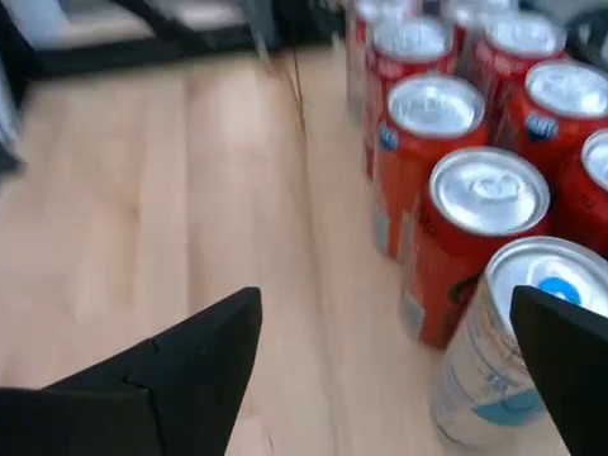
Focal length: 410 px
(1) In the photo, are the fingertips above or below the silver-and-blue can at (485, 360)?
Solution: The fingertips appear above the silver-and-blue can at (485, 360) in the photo.
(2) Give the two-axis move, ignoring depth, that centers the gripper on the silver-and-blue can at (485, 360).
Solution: 40 millimeters to the right and 45 millimeters down.
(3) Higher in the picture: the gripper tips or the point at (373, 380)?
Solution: In the picture, the gripper tips appear higher than the point at (373, 380).
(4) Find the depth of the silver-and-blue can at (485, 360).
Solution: I'd say 156 millimeters.
